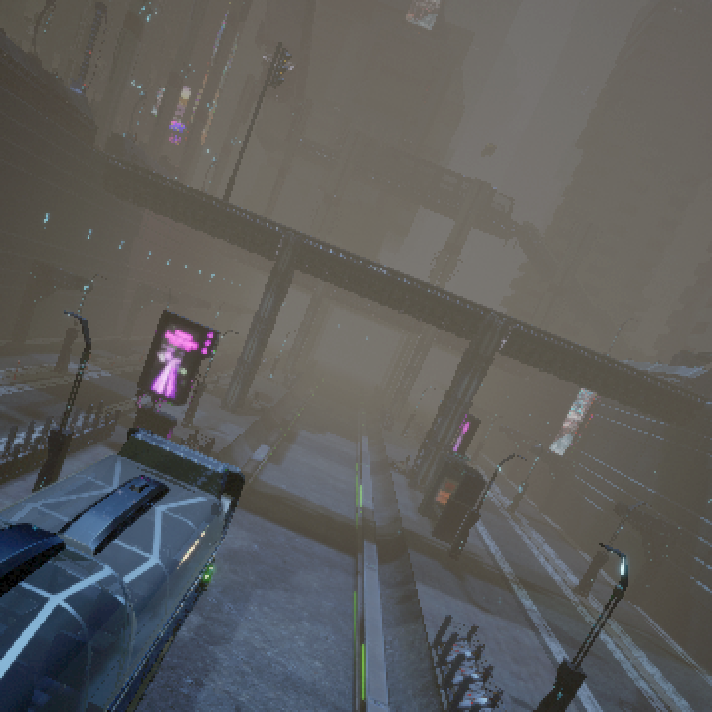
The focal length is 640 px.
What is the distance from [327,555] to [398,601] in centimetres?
406

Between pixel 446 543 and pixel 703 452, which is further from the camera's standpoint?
pixel 703 452

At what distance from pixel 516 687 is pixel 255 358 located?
27297 millimetres

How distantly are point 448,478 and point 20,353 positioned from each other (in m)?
24.9

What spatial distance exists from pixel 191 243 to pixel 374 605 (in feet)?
165

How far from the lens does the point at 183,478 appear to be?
1167cm

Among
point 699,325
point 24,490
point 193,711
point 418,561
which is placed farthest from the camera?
point 699,325

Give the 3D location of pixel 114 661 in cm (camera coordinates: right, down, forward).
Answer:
(-340, 428, 802)

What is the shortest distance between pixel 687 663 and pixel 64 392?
3188 centimetres

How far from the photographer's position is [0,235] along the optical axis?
3170 cm

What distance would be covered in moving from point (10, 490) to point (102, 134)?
37.8 meters

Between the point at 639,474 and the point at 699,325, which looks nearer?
the point at 639,474

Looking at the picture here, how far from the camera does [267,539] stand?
25.2m

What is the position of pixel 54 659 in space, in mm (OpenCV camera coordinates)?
(-3592, 3595, 6699)

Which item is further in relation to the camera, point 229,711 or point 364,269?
point 364,269

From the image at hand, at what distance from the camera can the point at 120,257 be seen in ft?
159

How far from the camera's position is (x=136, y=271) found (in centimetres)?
5205

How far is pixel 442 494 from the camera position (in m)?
35.9

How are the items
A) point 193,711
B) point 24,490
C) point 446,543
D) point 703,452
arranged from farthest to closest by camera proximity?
1. point 703,452
2. point 446,543
3. point 24,490
4. point 193,711

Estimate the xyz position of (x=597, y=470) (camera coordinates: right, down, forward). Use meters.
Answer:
(17.73, 8.94, 49.96)

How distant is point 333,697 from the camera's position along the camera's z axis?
16052 millimetres

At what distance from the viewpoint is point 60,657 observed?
669 cm

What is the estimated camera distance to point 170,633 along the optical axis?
928 centimetres
